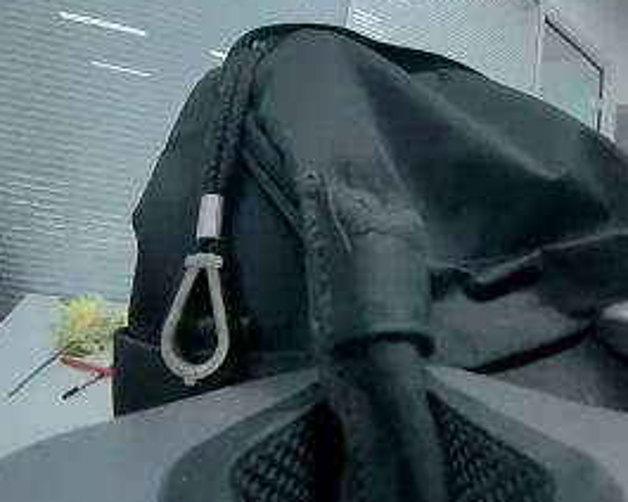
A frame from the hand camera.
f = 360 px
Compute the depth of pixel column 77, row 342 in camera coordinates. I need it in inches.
25.4
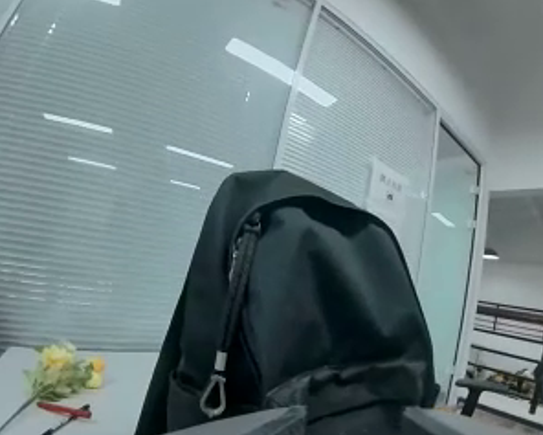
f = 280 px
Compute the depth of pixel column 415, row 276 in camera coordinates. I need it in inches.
59.9
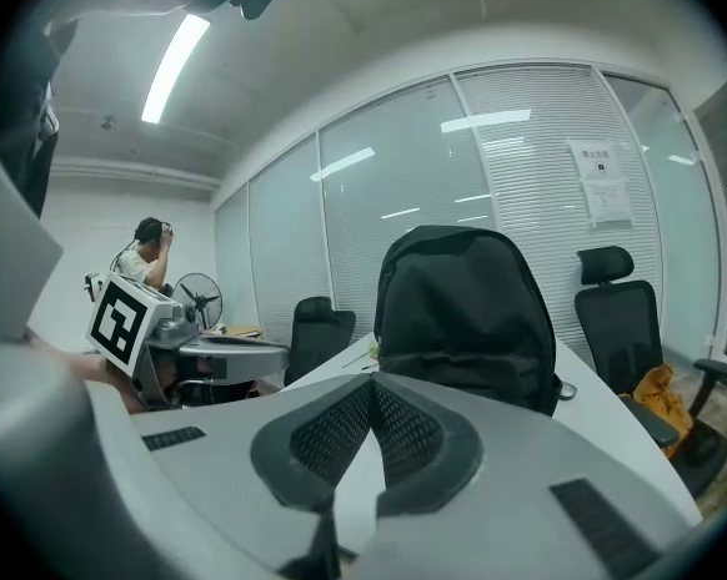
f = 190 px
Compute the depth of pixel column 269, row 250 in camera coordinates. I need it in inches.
64.3
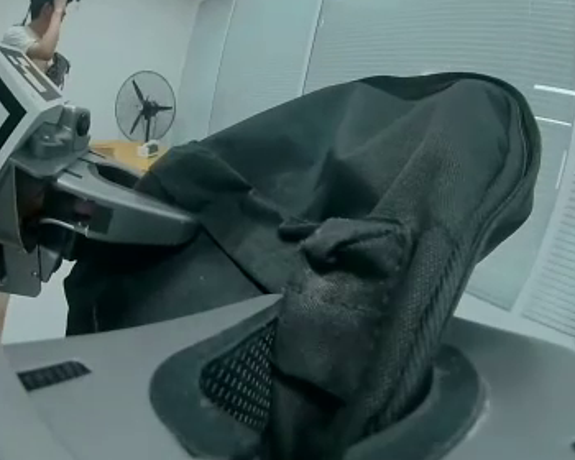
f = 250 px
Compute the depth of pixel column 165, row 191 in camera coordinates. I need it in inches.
6.9
